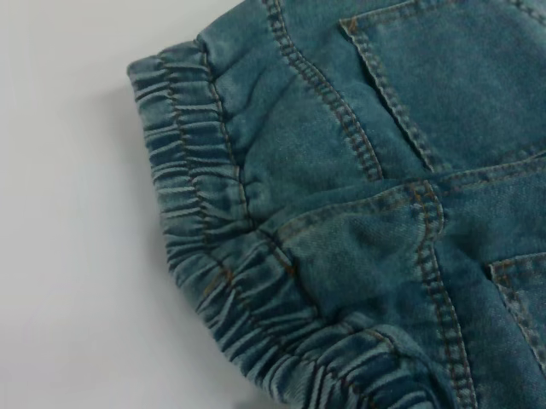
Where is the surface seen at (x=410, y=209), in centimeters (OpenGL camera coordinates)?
(7.1, -0.1, -25.9)

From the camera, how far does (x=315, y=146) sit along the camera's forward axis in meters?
0.279

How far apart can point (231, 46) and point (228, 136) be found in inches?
2.10

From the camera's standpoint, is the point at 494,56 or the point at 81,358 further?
the point at 494,56

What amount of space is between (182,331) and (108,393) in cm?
4.1

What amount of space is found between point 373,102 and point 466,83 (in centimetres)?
5.8

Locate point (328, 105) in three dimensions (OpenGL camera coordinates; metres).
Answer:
(0.034, 0.056, -0.289)

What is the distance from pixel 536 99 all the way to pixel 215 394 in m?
0.242

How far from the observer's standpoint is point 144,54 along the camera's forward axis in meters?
0.302

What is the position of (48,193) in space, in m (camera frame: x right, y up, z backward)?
(-0.112, 0.007, -0.267)

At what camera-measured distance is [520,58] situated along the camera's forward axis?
313mm

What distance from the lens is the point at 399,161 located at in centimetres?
28.0

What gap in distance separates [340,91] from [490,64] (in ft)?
0.314

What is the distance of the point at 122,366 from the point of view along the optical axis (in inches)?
9.23

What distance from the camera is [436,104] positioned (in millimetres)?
301

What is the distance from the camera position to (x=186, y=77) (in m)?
0.279

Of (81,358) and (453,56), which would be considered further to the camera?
(453,56)

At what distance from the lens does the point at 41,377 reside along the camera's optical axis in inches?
9.08

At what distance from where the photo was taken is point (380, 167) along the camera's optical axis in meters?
0.277

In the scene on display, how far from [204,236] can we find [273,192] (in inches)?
1.67
